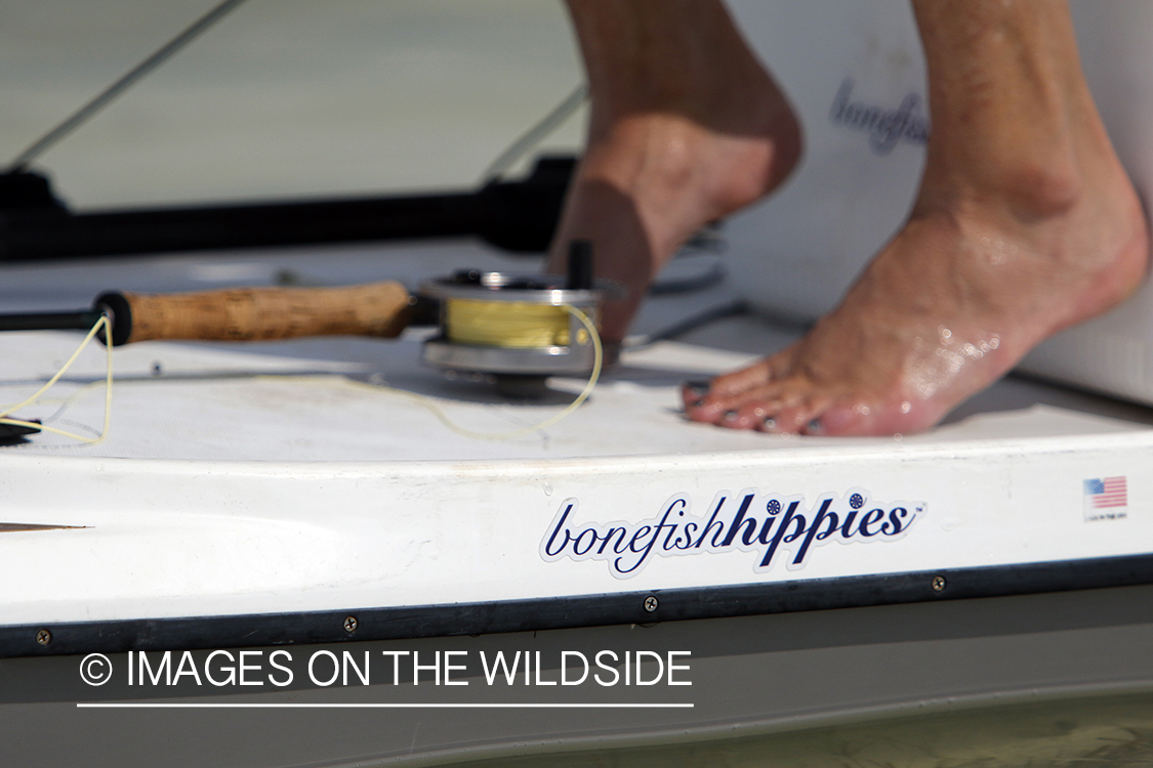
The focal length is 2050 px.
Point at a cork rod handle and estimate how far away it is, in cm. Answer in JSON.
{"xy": [260, 313], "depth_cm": 105.0}
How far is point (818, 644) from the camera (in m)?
0.92
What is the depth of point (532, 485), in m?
0.89
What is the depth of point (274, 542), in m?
0.86
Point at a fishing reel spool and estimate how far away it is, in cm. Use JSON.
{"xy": [519, 324], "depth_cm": 103.6}
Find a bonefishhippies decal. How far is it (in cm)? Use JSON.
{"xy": [728, 529], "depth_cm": 90.7}
